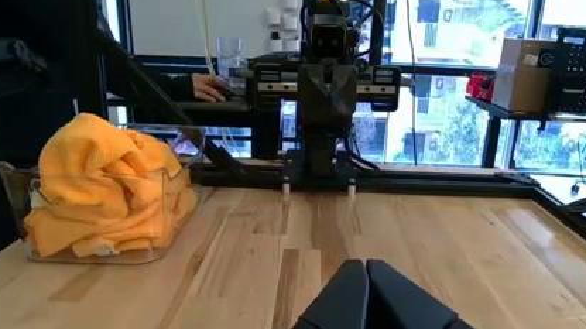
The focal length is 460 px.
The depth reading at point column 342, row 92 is 55.1 centimetres.
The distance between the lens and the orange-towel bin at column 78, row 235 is 49.0 centimetres.
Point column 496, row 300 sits 44.3 centimetres from the camera.
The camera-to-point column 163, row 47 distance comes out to 289.9 centimetres.
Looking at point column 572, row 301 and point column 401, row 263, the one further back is point column 401, row 263.
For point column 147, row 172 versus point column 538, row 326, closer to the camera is point column 538, row 326.
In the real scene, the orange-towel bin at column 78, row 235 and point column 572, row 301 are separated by 51.9 centimetres, point to point.
